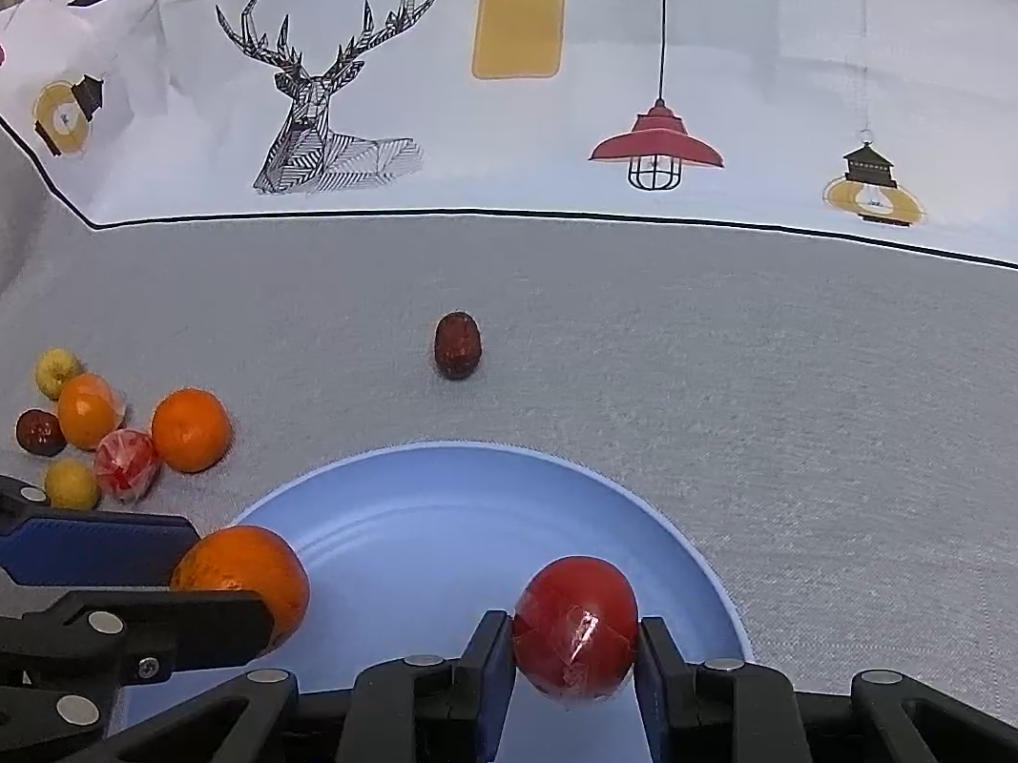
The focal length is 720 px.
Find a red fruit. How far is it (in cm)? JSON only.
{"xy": [573, 615], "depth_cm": 14.0}
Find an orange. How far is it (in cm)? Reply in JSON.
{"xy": [235, 559], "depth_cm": 15.7}
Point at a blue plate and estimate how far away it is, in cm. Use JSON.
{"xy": [420, 538], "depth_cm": 25.6}
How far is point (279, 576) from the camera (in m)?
0.16
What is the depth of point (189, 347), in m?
0.34
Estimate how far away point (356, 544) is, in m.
0.26
